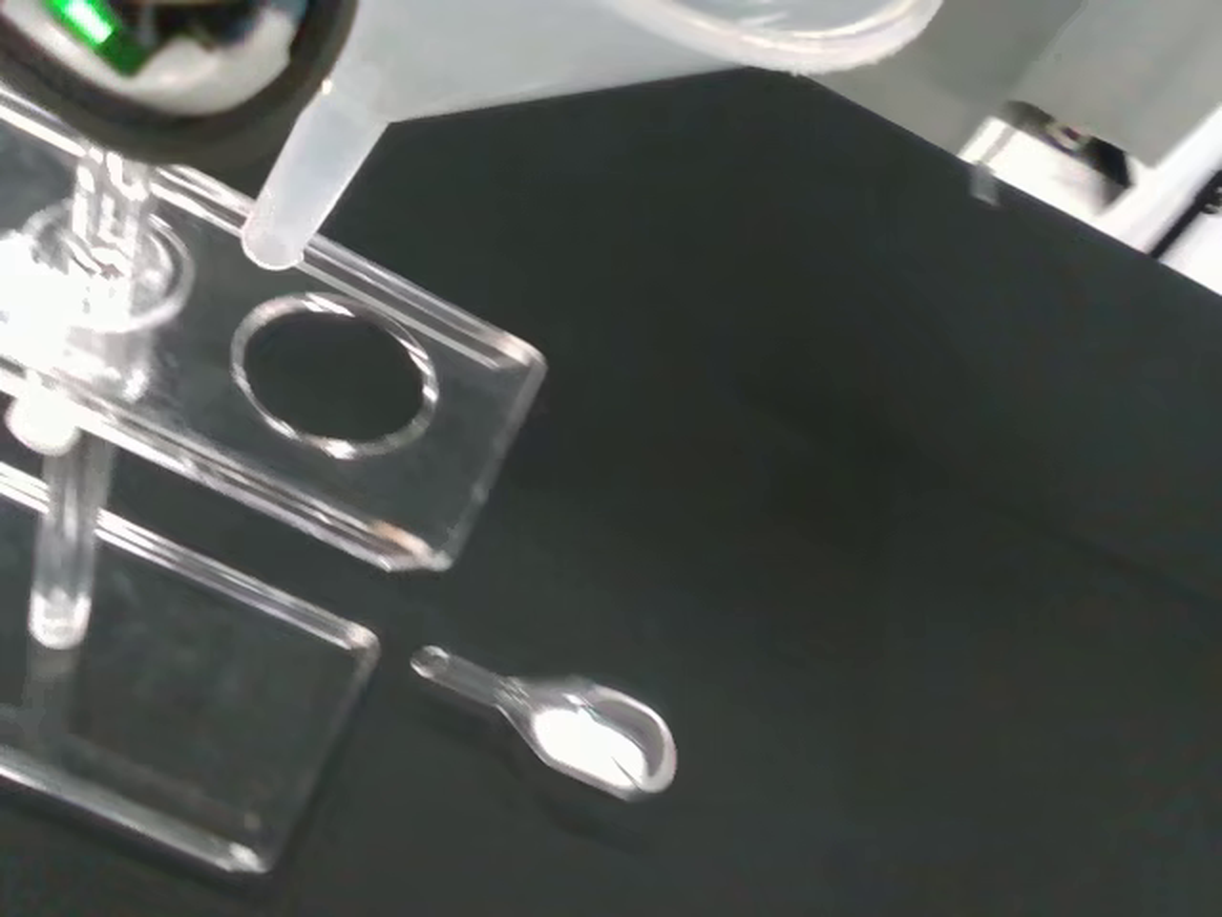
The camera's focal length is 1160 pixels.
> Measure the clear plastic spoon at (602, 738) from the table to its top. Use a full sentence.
As it sits, the clear plastic spoon at (602, 738) is 1.9 centimeters tall.
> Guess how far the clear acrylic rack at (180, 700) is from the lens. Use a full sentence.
The camera is separated from the clear acrylic rack at (180, 700) by 40.3 centimeters.
